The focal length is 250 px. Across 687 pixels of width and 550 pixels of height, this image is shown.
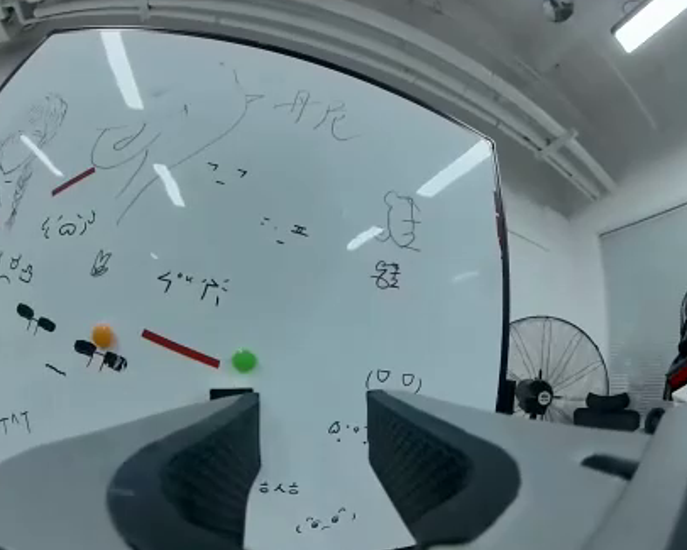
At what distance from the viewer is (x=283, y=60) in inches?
16.64

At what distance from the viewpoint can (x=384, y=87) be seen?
0.496m

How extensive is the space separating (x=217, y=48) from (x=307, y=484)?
2.584 feet

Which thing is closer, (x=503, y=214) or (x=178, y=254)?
(x=178, y=254)

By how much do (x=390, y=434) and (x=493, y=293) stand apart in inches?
18.16

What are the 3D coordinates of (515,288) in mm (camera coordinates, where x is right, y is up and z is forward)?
(1262, -102, 1722)

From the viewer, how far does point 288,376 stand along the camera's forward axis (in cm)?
31.5

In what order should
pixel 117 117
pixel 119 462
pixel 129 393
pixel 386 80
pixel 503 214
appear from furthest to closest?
pixel 386 80 > pixel 503 214 > pixel 117 117 > pixel 129 393 > pixel 119 462

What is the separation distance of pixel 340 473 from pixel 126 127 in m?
0.627

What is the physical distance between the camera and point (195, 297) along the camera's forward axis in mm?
293

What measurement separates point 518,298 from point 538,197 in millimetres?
1067

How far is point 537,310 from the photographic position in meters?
1.799

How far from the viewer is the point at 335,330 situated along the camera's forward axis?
349 mm

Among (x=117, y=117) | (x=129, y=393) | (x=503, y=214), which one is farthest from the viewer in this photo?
(x=503, y=214)

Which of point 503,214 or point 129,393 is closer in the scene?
point 129,393

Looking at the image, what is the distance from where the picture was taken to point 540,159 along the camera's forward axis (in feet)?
5.877

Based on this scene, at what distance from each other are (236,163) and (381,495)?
0.554 m

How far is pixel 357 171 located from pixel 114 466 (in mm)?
448

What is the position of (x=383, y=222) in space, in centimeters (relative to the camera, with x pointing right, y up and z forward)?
(6.6, 8.6, 41.3)

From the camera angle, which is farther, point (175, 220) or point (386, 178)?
point (386, 178)

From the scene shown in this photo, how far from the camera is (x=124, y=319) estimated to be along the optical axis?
254 millimetres

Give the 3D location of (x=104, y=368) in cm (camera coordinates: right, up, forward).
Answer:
(-29.9, -12.2, 23.2)

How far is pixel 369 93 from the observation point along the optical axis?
476 millimetres
